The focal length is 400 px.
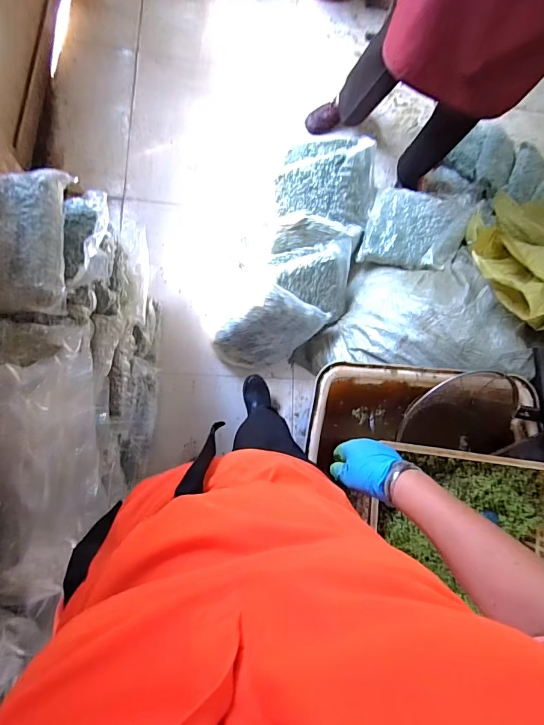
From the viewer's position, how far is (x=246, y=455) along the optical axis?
45.4 cm

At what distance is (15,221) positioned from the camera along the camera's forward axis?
641mm

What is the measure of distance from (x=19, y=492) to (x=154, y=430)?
0.65 meters

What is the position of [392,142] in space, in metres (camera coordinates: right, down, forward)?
(0.481, -0.878, 1.581)

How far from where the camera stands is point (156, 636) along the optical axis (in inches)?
7.73

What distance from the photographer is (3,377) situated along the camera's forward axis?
524 mm

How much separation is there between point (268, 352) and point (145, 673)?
3.528ft

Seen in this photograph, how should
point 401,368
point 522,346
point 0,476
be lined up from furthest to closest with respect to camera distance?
point 522,346 → point 401,368 → point 0,476

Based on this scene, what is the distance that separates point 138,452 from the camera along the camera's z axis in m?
1.10

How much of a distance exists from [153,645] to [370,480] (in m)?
0.34

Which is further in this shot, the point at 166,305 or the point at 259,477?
the point at 166,305

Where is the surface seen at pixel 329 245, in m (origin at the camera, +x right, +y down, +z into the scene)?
(0.173, -0.352, 1.192)

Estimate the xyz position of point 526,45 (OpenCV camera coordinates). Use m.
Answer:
(0.575, -0.716, 0.895)

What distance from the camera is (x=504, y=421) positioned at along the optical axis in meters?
0.96

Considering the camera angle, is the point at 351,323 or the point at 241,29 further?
the point at 241,29

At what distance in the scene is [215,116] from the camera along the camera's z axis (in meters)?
1.50

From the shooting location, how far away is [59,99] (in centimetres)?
139.8

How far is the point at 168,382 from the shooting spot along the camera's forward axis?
1267 mm

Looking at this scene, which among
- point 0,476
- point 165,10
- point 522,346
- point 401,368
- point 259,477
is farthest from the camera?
point 165,10

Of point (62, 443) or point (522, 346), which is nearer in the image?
point (62, 443)

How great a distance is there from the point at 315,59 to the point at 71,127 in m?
0.99

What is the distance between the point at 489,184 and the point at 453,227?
1.329ft

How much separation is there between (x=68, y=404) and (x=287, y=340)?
769 mm
